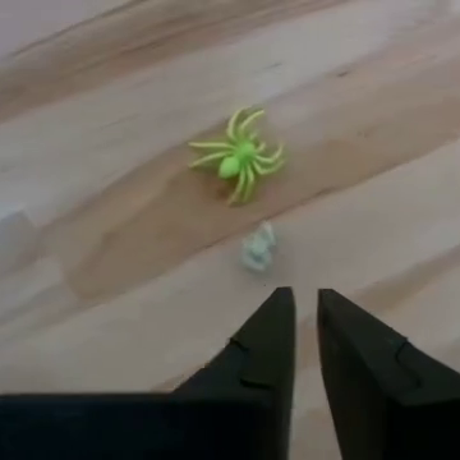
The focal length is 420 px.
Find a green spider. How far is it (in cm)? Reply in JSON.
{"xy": [238, 156], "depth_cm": 14.7}
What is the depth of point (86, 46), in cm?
12.9
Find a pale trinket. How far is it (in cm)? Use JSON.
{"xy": [260, 247], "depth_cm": 16.0}
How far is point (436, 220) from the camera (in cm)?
17.0
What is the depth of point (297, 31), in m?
0.14
